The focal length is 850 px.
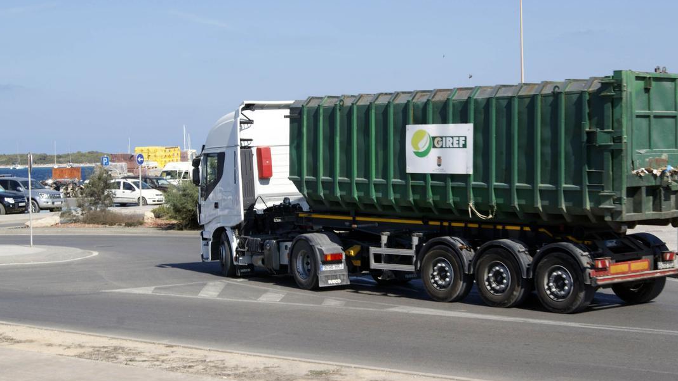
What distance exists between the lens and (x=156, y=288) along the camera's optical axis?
1641cm

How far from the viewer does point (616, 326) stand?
11.1 meters

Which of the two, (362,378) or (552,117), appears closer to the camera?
(362,378)

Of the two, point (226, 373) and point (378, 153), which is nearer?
point (226, 373)

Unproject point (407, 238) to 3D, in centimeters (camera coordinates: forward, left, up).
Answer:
(1462, -118, -83)

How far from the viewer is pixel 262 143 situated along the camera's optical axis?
57.4 feet

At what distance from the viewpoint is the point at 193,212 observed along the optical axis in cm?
3185

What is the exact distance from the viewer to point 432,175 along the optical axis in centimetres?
1383

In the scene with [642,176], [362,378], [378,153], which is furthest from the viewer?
[378,153]

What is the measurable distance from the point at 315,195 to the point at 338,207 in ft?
1.59

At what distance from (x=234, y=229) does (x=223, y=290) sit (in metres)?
2.25

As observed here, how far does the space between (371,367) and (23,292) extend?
31.7ft

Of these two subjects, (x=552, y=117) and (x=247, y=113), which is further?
(x=247, y=113)

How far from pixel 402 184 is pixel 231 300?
3.54 meters

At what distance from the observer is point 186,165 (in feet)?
238

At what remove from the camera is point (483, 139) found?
1308cm

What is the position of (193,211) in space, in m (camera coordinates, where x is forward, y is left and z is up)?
(31.72, 5.44, -0.78)

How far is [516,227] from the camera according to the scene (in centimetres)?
1309

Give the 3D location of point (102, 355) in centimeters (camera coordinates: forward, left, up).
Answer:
(956, 266, -185)

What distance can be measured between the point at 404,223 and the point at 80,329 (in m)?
5.69

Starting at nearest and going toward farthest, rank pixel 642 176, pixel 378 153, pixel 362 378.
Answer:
1. pixel 362 378
2. pixel 642 176
3. pixel 378 153

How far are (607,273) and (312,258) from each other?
5.49 m

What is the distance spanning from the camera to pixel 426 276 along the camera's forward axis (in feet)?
45.2
